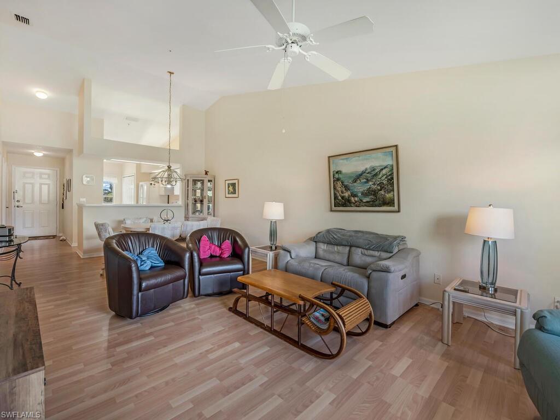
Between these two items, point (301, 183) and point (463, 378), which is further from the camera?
point (301, 183)

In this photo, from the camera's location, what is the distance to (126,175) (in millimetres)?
10133

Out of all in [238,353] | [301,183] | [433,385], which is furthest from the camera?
[301,183]

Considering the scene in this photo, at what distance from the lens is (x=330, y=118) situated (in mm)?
4129

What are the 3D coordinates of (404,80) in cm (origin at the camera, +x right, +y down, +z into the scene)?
(159, -165, 336)

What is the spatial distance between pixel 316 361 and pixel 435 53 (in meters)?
3.24

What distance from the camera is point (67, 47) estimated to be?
4160 millimetres

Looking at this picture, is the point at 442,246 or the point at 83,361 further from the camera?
the point at 442,246

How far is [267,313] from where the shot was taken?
294 centimetres

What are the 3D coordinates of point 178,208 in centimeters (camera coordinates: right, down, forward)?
(-259, -5, 670)

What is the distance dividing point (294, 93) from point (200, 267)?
328 centimetres

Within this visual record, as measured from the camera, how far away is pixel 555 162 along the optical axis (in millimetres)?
2471

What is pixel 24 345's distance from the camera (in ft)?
3.97

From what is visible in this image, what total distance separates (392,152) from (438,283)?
1.71 metres

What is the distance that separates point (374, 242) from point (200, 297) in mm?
2317

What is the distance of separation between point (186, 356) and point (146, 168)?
28.8ft

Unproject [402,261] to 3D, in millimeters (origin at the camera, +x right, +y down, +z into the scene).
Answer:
(1290, 543, 2766)

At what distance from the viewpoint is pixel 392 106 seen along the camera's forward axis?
346 cm

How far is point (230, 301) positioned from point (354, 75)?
136 inches

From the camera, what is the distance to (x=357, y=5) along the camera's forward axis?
2283mm

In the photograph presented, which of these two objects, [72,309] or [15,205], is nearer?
[72,309]

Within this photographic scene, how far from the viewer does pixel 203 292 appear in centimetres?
332

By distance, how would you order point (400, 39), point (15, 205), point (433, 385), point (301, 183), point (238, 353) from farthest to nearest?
point (15, 205) → point (301, 183) → point (400, 39) → point (238, 353) → point (433, 385)
